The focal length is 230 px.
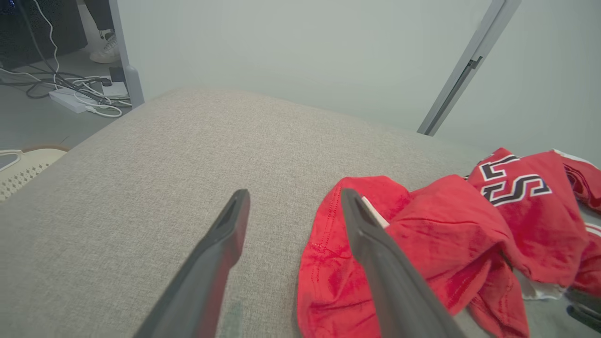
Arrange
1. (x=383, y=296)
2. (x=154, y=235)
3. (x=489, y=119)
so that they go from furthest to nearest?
(x=489, y=119) → (x=154, y=235) → (x=383, y=296)

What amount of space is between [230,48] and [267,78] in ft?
0.429

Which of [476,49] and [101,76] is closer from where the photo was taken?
[476,49]

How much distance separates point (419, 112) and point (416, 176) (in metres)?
0.499

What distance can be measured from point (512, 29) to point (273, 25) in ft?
2.032

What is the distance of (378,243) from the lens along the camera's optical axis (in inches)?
2.91

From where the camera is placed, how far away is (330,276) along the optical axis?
17.9cm

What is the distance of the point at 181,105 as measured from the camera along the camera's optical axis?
14.19 inches

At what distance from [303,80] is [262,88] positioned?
12.9 cm

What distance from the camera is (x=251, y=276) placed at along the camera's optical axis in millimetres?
177

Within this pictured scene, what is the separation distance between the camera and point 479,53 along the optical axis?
60.1cm

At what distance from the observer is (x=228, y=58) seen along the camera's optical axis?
2.219ft

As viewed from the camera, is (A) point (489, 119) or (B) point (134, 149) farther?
(A) point (489, 119)

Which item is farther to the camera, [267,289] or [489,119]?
[489,119]

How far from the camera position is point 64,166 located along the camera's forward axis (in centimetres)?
23.3

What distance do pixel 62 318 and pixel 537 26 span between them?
0.979 metres

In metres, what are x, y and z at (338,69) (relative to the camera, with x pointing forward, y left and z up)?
(0.662, -0.113, 0.318)

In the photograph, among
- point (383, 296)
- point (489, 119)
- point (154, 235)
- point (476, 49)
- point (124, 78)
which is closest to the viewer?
point (383, 296)

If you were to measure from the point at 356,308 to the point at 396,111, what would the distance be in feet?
2.255

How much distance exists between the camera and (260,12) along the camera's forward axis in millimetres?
595

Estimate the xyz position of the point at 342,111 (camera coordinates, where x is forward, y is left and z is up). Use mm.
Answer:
(737, -135, 217)

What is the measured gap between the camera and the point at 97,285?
0.510 feet

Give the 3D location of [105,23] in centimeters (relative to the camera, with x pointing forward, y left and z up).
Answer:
(124.2, 110.5, 89.2)
